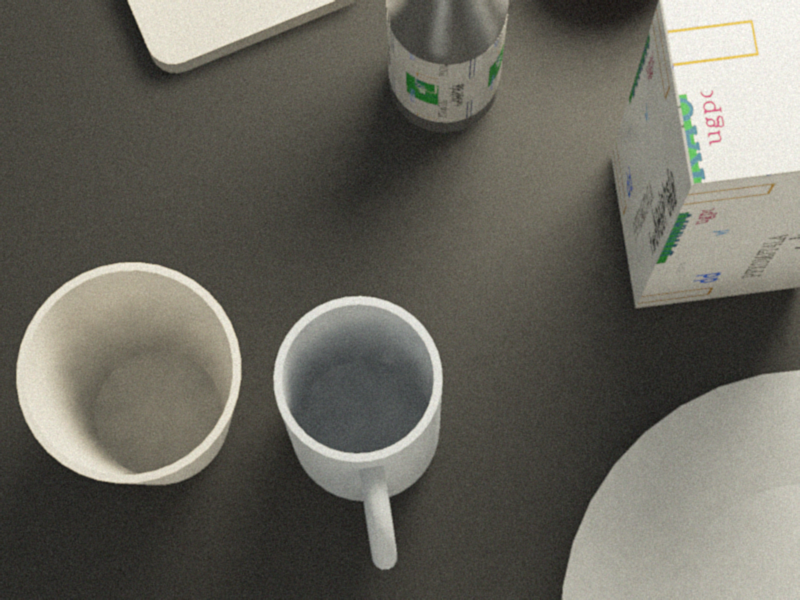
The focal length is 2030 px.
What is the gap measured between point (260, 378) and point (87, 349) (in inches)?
3.26

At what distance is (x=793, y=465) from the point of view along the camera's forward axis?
0.891 m

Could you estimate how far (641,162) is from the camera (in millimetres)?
840

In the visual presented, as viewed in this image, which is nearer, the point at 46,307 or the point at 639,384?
the point at 46,307

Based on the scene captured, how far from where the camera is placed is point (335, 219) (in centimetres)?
92.5

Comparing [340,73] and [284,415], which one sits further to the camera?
[340,73]

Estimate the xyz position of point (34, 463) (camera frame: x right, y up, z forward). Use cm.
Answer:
(-16.2, -7.3, 90.1)

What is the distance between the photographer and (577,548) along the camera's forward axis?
0.869 meters

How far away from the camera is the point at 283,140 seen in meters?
0.934

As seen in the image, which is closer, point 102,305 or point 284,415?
point 284,415

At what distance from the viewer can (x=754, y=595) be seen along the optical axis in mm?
881

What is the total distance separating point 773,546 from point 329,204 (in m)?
0.250

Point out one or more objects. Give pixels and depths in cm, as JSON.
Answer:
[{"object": "cup", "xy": [130, 375], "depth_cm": 90.5}]

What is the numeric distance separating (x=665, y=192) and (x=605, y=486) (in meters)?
0.151

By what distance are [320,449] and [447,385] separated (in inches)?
5.24

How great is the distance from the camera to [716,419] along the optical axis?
2.904 feet

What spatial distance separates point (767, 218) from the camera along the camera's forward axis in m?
0.786

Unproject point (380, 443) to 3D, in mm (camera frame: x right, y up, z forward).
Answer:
(-9, -63, 897)
